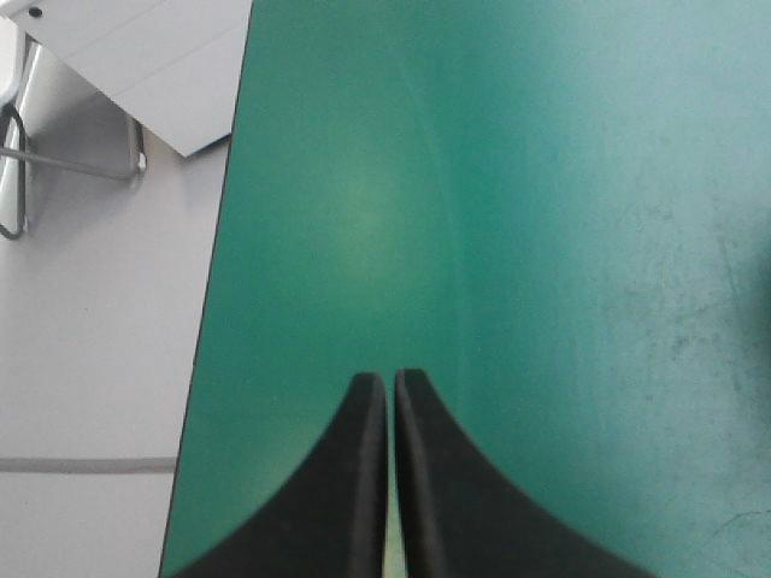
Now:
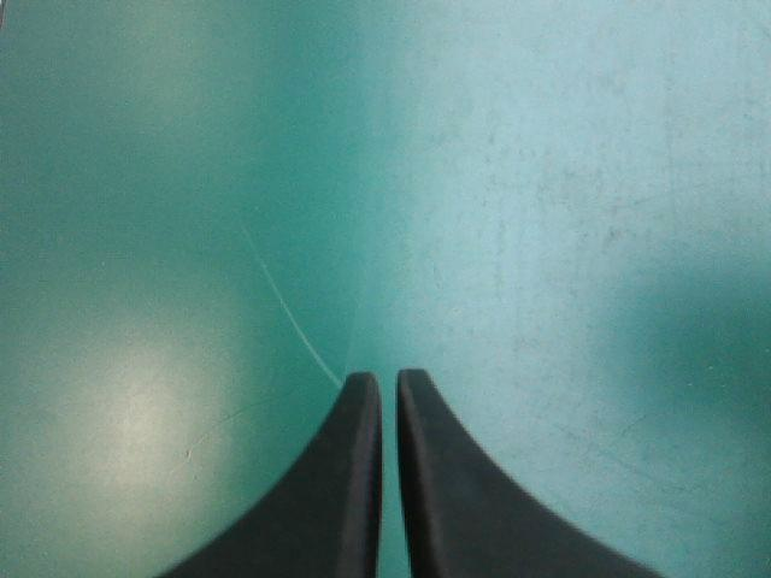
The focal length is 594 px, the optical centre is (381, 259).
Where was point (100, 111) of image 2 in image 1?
[274, 292]
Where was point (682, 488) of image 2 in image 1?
out of view
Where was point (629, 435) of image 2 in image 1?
[722, 534]
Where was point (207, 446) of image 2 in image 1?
hidden
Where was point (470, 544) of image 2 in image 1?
on the gripper
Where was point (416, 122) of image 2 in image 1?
[492, 267]
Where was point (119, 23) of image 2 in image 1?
[285, 231]
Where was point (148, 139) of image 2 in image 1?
[303, 306]
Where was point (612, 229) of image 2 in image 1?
[678, 337]
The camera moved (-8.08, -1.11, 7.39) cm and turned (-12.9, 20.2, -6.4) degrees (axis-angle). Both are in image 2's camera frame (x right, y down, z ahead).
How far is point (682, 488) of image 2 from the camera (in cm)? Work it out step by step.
Match in image 1: out of view, so can't triangulate
Depth ≈ 29.0 cm
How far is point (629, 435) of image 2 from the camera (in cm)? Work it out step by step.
Match in image 1: (722, 534)
Lens distortion: small
Corrected for the turn = (722, 534) rotated by (12.9, -20.2, 6.4) degrees = (449, 382)
Parallax in x = 449 − 629 = -180 px
Pixels from centre = 449 − 381 = 68 px
Depth = (focal length × move right − pixels from centre × move ahead) / parallax = (594 × (-8.08) − 68 × 7.39) / (-180) = (-4799.52 − 502.52) / (-180) = -5302.04 / (-180) = 29.5 cm
